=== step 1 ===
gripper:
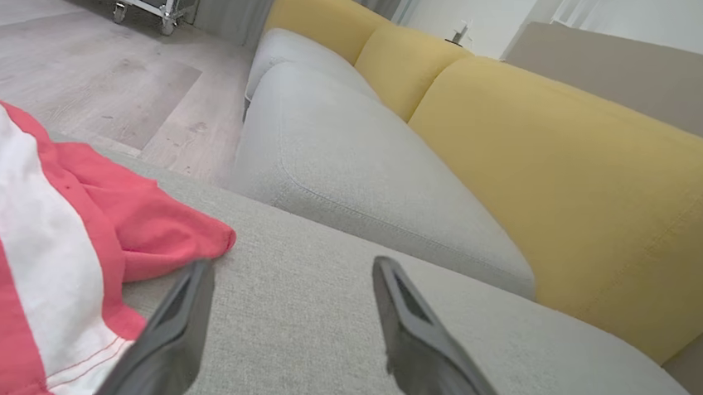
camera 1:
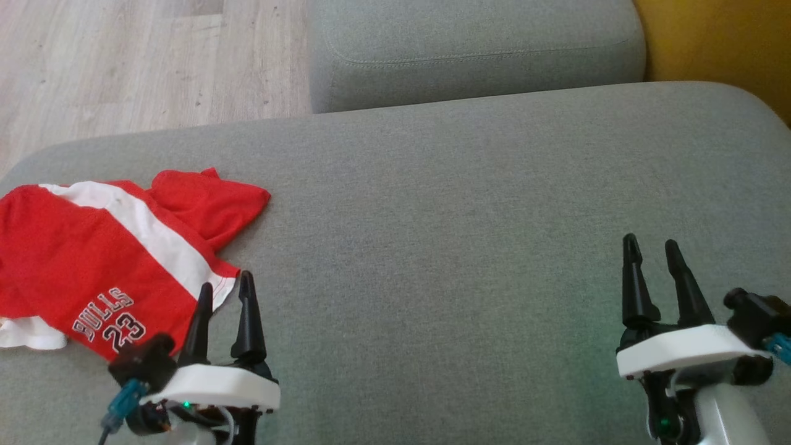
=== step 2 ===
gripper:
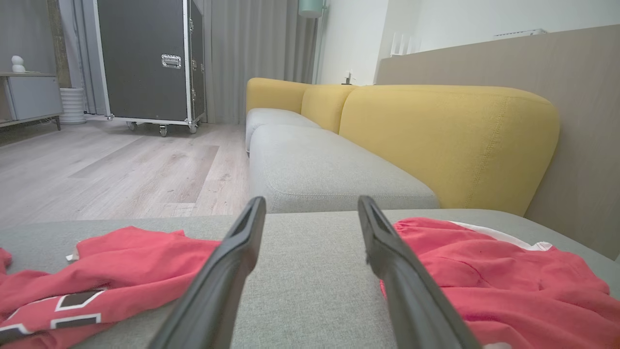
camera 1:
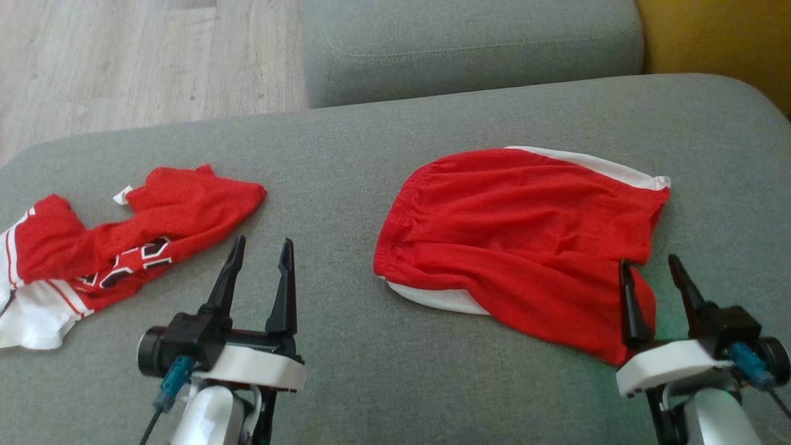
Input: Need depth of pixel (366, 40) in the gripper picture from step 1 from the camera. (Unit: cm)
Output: approx. 269.8 centimetres
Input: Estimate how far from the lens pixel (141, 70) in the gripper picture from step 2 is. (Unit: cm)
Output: approx. 201.4 centimetres
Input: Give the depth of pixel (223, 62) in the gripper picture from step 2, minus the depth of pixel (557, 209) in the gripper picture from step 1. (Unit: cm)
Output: 220.4 centimetres
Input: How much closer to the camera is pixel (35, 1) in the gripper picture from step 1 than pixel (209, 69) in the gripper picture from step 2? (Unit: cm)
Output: 126.5 centimetres
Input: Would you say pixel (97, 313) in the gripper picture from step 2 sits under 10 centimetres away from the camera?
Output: no
